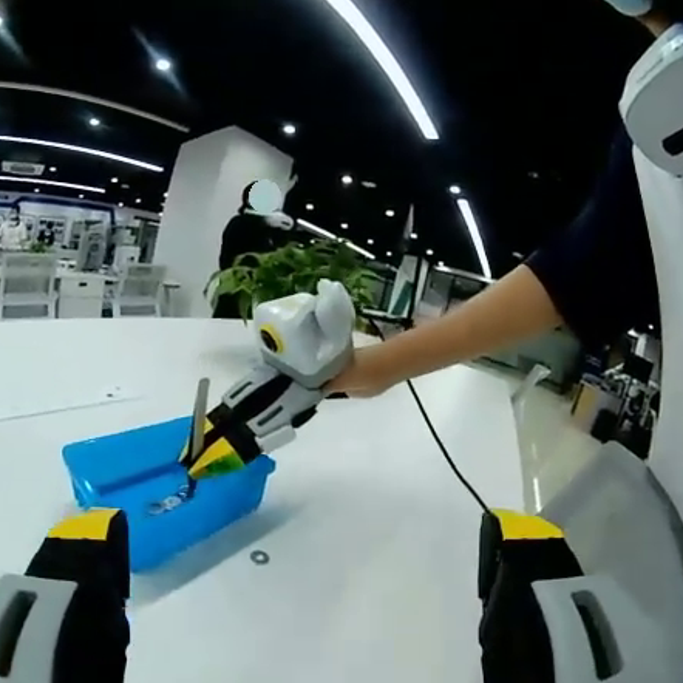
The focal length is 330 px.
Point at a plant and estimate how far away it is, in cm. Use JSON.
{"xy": [269, 275], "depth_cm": 71.5}
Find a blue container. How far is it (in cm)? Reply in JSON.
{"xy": [132, 472], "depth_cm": 28.6}
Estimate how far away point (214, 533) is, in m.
0.252
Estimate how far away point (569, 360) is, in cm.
453.4
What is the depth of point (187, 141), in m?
3.151
